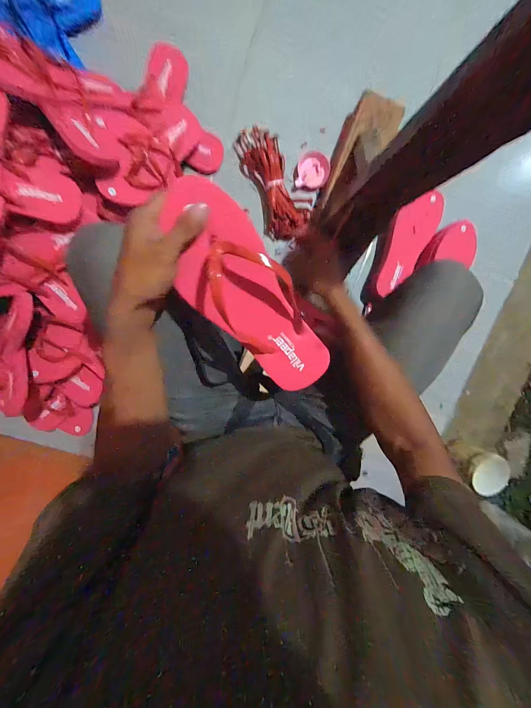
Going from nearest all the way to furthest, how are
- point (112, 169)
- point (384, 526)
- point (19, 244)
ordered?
point (384, 526)
point (19, 244)
point (112, 169)

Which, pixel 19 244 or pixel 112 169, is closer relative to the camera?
pixel 19 244

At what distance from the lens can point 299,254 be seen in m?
0.593

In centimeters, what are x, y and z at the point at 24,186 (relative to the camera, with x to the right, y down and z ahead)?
(-35.8, -24.9, 39.0)

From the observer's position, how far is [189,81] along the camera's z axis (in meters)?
0.534

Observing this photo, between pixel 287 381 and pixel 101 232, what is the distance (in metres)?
0.438

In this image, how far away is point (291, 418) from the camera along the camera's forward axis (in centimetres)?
42.8

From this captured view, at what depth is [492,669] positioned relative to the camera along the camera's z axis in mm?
153

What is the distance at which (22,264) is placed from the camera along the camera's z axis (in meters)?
0.419

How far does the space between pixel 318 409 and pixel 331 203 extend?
0.435 metres

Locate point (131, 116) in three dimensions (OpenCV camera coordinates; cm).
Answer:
(-24.3, -43.2, 47.7)

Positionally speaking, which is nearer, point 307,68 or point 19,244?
point 19,244

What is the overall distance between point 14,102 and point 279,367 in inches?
21.86

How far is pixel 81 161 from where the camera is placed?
42.3cm

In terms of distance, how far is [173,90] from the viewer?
1.731 ft

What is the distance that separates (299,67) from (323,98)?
7.4 centimetres

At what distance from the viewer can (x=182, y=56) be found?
0.517 metres

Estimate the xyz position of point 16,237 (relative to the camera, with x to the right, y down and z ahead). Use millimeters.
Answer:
(-377, -176, 398)

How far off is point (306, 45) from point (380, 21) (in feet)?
0.444

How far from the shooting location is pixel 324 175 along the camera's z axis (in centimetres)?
60.0

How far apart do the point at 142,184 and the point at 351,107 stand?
0.467 m

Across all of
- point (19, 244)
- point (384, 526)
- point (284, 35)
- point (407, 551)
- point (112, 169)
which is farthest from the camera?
point (284, 35)

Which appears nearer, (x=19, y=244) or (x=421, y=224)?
(x=19, y=244)
